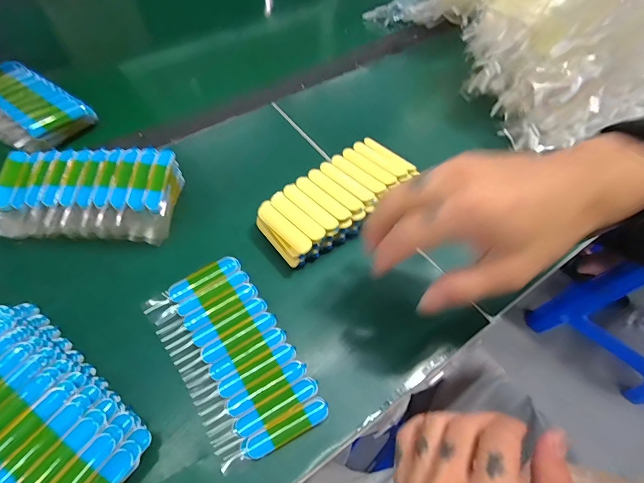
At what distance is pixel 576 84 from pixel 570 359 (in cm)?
101.3

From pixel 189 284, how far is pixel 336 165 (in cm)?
17.7

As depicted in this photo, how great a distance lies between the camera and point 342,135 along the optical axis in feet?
1.673

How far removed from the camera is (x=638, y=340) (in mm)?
1230

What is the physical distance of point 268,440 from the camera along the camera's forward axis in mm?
247

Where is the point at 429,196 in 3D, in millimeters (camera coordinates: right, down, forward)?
(61, -26, 218)

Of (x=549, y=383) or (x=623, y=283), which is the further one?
(x=549, y=383)

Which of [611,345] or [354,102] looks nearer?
[354,102]

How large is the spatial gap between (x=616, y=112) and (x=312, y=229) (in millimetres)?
409

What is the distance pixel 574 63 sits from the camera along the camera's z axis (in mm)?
402

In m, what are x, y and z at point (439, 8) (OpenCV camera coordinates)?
(0.171, -0.345, 0.576)

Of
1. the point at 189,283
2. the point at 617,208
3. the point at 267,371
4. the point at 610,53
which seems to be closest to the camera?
the point at 617,208

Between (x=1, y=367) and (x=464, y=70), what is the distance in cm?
59.5

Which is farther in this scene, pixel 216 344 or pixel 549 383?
pixel 549 383

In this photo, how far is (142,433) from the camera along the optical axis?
22.9 centimetres

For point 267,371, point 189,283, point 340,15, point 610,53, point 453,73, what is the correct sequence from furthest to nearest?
point 340,15 → point 453,73 → point 610,53 → point 189,283 → point 267,371

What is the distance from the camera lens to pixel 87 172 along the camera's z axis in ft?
1.059

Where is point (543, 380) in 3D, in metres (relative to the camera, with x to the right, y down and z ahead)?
(0.658, 0.419, 1.125)

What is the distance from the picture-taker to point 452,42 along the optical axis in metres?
0.535

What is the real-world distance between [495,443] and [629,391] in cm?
120.7

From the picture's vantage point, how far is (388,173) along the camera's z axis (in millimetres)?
353

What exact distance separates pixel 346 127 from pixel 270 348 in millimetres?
338

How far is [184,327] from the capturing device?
285mm
